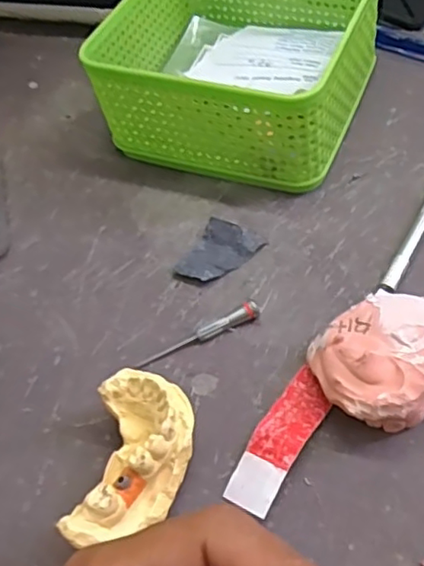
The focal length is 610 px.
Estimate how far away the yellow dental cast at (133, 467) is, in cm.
23.0
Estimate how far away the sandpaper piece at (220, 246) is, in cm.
29.9
